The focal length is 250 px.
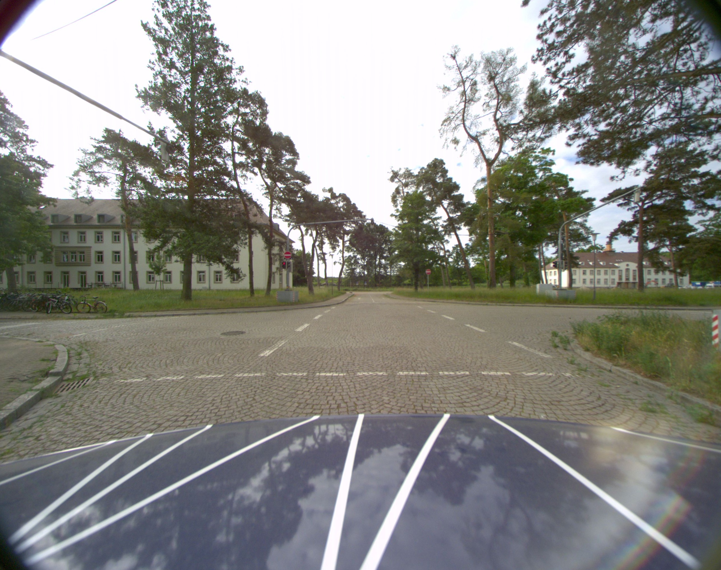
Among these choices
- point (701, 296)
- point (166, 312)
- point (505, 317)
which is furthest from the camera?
point (701, 296)

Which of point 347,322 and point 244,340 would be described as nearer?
point 244,340

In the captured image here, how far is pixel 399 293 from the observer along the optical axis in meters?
40.8

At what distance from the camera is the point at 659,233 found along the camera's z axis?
23.5 m

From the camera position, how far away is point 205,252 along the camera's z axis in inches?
583

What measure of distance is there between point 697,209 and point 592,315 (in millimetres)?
24723

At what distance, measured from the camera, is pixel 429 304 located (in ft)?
75.7

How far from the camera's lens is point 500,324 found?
10.8 metres

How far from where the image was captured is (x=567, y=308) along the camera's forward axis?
60.5 ft

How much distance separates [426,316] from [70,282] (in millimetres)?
62190

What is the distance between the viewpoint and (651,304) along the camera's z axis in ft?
59.5

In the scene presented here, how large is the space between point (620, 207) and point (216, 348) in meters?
41.0

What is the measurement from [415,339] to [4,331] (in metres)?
15.5

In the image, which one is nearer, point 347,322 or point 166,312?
point 347,322

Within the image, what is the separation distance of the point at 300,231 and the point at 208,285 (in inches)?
1058

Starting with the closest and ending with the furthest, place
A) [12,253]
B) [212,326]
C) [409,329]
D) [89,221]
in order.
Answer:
1. [409,329]
2. [212,326]
3. [12,253]
4. [89,221]

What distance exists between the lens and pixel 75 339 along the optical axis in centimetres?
837

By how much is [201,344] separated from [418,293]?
26.9m

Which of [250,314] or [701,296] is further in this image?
[701,296]

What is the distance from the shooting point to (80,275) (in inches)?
1738

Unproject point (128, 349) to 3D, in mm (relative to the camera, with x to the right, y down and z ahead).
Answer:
(-6416, 1700, 6969)

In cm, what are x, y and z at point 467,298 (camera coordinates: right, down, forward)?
(1023, 101, 2454)

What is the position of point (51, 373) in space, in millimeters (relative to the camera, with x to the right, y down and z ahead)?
(-6191, 1699, 5047)
